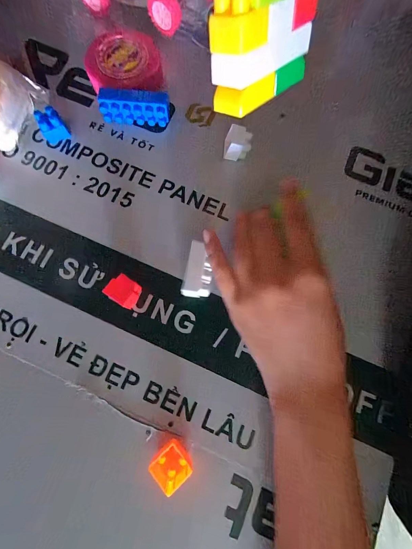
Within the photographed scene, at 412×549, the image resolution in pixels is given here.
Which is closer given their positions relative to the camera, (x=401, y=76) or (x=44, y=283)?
(x=44, y=283)

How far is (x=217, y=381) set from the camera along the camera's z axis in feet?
0.581

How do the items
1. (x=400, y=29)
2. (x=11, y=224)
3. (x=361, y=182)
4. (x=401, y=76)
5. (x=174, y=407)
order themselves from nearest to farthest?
(x=174, y=407) → (x=11, y=224) → (x=361, y=182) → (x=400, y=29) → (x=401, y=76)

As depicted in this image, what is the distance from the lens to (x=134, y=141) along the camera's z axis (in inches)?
8.45

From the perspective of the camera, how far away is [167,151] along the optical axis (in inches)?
8.41

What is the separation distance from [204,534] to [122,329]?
1.940 ft

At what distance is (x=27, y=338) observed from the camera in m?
0.177

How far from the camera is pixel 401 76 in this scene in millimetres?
288

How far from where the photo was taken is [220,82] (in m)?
0.118

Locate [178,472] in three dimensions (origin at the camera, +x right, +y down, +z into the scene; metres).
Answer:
(-0.018, 0.129, 0.157)

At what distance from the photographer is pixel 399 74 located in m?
0.287

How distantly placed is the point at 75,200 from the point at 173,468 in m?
0.216

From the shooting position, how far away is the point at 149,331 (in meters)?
0.183

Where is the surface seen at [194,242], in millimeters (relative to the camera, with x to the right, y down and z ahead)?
(-9, -24, 179)

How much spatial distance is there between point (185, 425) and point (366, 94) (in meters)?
0.425

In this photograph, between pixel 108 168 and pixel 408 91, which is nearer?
pixel 108 168

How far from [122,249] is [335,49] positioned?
1.049 feet

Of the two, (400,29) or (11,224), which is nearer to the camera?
(11,224)

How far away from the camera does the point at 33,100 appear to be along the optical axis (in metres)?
0.210

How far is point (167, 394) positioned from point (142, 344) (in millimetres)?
40

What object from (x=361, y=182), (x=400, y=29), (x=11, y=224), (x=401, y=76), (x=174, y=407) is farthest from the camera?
(x=401, y=76)

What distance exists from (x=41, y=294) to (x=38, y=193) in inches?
3.49

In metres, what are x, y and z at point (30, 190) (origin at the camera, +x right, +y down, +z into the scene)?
(-0.152, -0.072, 0.203)
